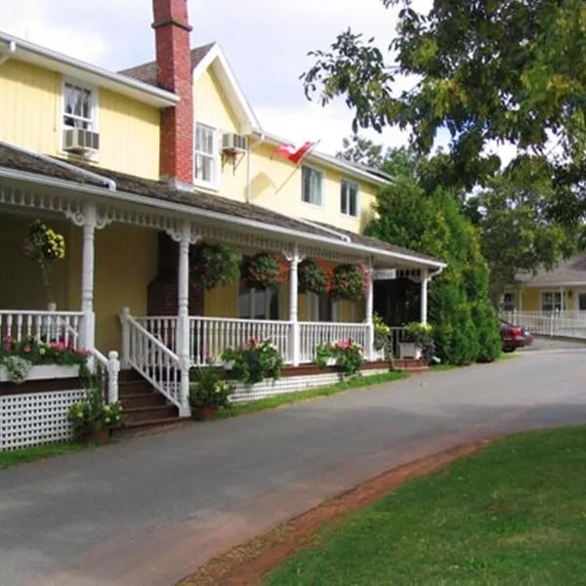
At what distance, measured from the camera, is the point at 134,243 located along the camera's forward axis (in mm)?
15789

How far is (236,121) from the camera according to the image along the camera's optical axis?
20.1 m

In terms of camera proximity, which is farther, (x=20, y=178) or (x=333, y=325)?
(x=333, y=325)

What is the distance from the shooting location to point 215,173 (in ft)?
62.6

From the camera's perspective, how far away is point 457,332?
23516 millimetres

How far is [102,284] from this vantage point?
15.0m

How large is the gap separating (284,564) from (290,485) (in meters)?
2.93

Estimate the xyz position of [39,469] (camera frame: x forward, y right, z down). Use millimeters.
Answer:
(9797, -3095, 2153)

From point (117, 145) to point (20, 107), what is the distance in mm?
2320

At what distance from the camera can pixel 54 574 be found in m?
5.93

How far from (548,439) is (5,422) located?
7356 millimetres

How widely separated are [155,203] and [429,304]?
1282 cm

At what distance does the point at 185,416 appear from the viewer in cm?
1349

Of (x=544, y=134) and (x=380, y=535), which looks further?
(x=544, y=134)

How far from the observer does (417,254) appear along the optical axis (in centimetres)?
2259

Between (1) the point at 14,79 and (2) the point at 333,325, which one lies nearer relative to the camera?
(1) the point at 14,79

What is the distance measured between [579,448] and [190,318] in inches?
285

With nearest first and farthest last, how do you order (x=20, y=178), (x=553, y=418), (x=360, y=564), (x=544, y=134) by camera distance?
(x=360, y=564)
(x=544, y=134)
(x=20, y=178)
(x=553, y=418)

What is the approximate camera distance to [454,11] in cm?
831

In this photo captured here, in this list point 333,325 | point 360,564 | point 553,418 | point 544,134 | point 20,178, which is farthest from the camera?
point 333,325

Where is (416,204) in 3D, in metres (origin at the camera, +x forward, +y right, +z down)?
(24.84, 3.83, -2.74)

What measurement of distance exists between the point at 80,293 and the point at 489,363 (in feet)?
47.8

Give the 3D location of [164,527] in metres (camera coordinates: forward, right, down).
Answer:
(7.20, -1.15, 2.11)
